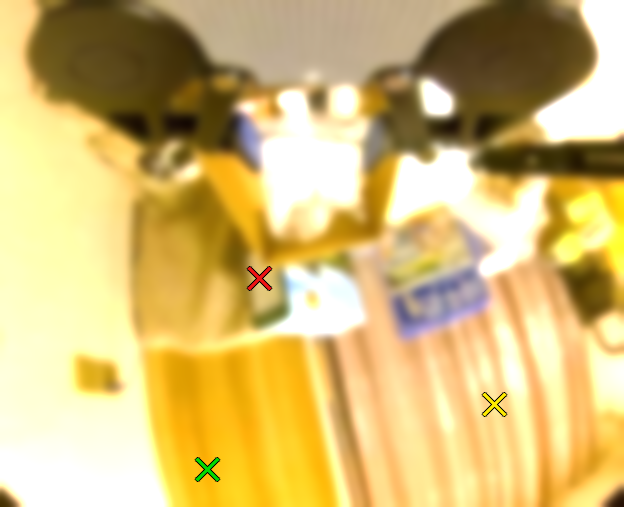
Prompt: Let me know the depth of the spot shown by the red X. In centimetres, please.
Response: Estimated at 63.6 cm.

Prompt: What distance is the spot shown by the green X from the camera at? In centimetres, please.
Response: Around 57.3 cm.

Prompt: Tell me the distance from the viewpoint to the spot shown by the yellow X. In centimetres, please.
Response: I'd say 121.6 cm.

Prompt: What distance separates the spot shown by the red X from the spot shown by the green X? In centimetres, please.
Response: I'd say 57.6 cm.

